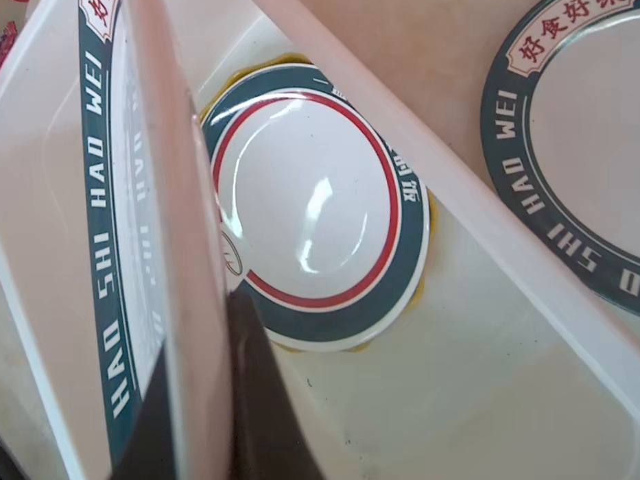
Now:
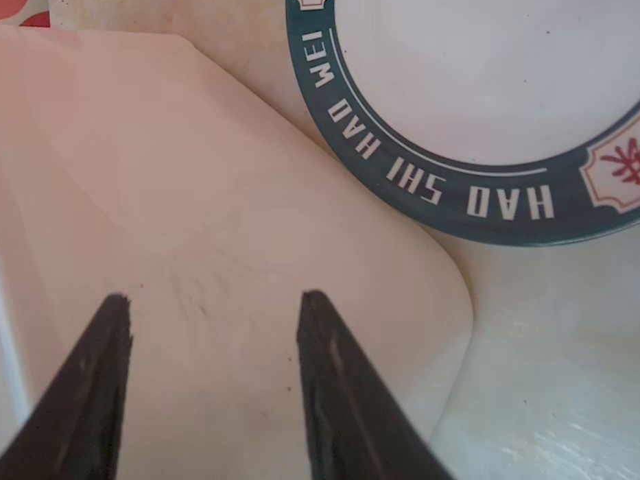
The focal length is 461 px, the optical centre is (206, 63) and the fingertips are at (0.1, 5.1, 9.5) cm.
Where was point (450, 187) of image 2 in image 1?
[605, 263]
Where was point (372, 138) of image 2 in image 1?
[538, 200]
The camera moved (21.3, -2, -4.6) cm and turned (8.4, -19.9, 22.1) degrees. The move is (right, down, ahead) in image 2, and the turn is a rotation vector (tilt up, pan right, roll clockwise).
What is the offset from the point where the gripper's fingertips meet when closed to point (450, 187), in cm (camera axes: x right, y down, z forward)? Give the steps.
In image 1: (605, 263)
Lens distortion: small
Corrected for the turn = (605, 263) rotated by (-8.4, 19.9, -22.1) degrees = (1207, 169)
Parallax in x = 1207 - 450 = 757 px
Pixels from centre = 1207 - 206 = 1001 px
Depth = (focal length × move right - pixels from centre × move ahead) / parallax = (461 × 21.3 - 1001 × (-4.6)) / 757 = (9819.3 - (-4604.6)) / 757 = 14423.9 / 757 = 19.1 cm
Right of the camera ≈ 10.1 cm
Down from the camera ≈ 4.8 cm
Offset = (right, down, depth) - fingertips = (10.1, 4.8, 19.1) - (0.1, 5.1, 9.5) = (10.0, -0.3, 9.6) cm
Between the fingers? no
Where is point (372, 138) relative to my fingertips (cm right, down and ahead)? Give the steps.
In image 1: (538, 200)
Lens distortion: small
Corrected for the turn = (538, 200) rotated by (-8.4, 19.9, -22.1) degrees = (974, 109)
Parallax in x = 974 - 372 = 602 px
Pixels from centre = 974 - 206 = 768 px
Depth = (focal length × move right - pixels from centre × move ahead) / parallax = (461 × 21.3 - 768 × (-4.6)) / 602 = (9819.3 - (-3532.8)) / 602 = 13352.1 / 602 = 22.2 cm
Right of the camera ≈ 8.0 cm
Down from the camera ≈ 3.4 cm
Offset = (right, down, depth) - fingertips = (8.0, 3.4, 22.2) - (0.1, 5.1, 9.5) = (7.9, -1.7, 12.7) cm
Between the fingers? no
